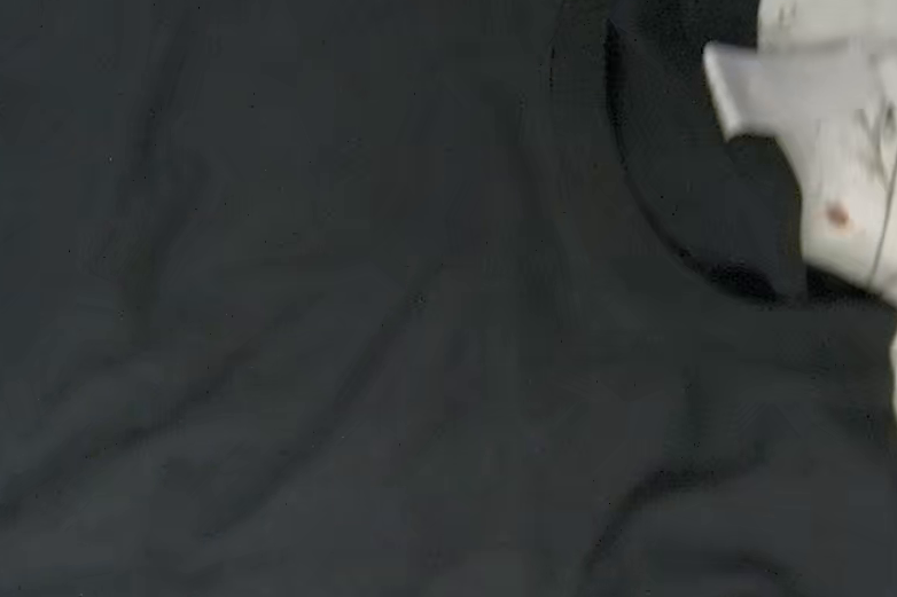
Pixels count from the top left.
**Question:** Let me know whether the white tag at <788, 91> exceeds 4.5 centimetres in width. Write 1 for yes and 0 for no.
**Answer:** 0

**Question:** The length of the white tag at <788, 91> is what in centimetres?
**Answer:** Around 5.3 centimetres.

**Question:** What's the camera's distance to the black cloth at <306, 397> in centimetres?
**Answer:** Around 31.3 centimetres.

